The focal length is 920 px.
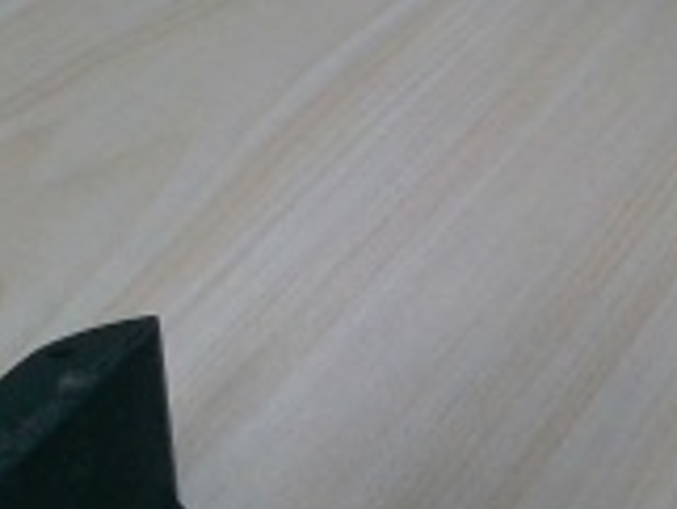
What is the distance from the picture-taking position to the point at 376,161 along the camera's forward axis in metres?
0.168

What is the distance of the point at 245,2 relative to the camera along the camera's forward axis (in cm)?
20.3

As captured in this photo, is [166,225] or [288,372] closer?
[288,372]

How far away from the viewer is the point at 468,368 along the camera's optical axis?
0.138 m

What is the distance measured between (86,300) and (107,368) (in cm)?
7.0

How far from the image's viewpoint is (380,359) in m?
0.140

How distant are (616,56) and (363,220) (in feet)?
0.220

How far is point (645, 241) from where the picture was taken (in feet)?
0.496

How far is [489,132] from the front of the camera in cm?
17.1

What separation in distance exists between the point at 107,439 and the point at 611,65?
5.32 inches

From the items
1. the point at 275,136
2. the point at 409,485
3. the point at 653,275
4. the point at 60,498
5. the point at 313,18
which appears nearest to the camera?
the point at 60,498

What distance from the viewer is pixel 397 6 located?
198mm

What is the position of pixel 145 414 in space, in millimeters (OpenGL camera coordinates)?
(-18, -15, -91)

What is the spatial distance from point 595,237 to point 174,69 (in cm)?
9.0

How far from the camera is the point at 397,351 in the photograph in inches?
5.55

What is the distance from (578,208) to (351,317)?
1.78 inches

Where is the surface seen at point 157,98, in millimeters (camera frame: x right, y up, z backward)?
(-33, 29, -183)

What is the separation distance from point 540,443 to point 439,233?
1.69 inches

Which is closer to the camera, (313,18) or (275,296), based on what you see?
(275,296)

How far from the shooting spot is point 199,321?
148 mm

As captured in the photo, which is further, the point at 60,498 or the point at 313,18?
the point at 313,18

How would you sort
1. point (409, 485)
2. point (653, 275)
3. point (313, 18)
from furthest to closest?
1. point (313, 18)
2. point (653, 275)
3. point (409, 485)

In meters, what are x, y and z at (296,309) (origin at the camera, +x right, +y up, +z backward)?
(-0.006, -0.009, -0.148)
